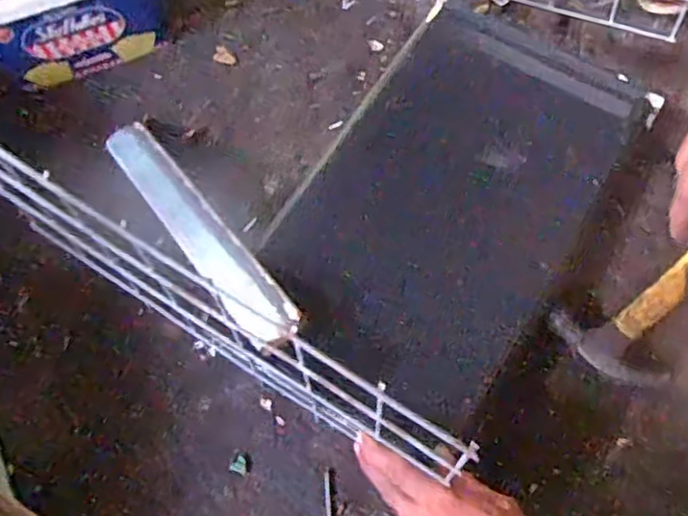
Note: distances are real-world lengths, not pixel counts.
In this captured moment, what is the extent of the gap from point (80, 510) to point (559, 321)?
1.341 ft

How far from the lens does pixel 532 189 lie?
587 mm

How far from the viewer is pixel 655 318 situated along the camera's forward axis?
0.52 metres

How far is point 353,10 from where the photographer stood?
709 mm

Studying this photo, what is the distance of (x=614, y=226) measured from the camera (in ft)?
1.86

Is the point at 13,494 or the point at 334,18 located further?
the point at 334,18

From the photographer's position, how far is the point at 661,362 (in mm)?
526

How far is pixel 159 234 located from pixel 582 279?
0.38 m

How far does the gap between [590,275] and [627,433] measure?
0.13m

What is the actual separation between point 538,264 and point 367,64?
0.28 meters

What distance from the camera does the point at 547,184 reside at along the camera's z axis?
58.7cm

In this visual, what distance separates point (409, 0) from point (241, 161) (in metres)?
0.25

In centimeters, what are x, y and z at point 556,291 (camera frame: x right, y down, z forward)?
(18.1, 2.8, 55.3)

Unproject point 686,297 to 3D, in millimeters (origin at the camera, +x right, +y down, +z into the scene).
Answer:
(284, 33, 530)

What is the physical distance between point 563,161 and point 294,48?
0.990ft

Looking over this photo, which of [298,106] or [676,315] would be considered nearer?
[676,315]

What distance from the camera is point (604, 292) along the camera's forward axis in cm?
54.9

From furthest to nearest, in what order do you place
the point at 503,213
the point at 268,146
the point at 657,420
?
the point at 268,146 > the point at 503,213 > the point at 657,420

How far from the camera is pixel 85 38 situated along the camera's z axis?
2.084ft

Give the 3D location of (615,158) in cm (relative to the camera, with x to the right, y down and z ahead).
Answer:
(24.5, -9.0, 58.3)

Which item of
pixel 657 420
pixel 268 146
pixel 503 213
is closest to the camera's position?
pixel 657 420

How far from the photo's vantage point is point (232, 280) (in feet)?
1.72

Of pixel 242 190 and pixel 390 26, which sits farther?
pixel 390 26
